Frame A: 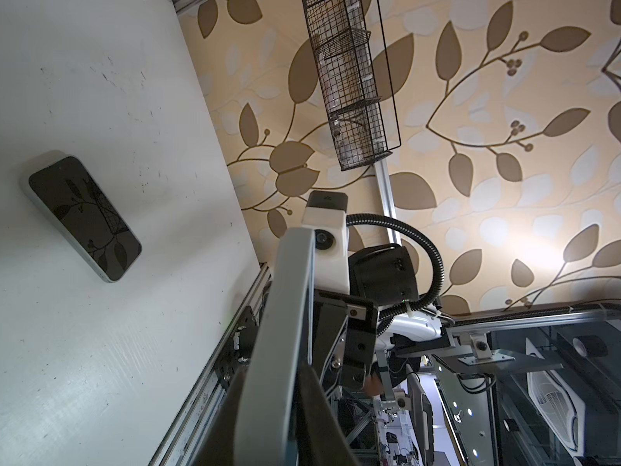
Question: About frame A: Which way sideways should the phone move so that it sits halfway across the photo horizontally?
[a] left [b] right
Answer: [b]

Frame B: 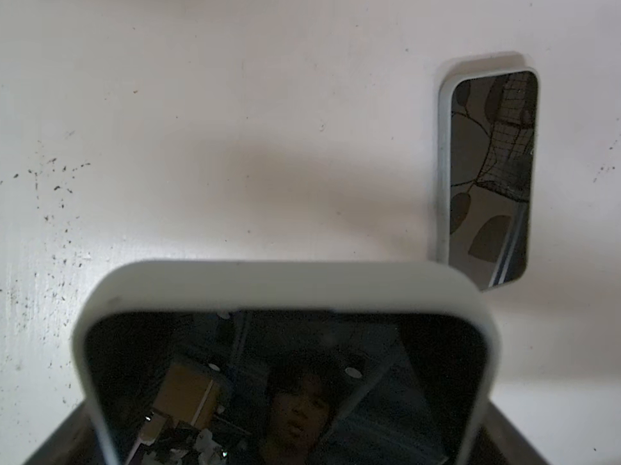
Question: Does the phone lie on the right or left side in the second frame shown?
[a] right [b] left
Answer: [a]

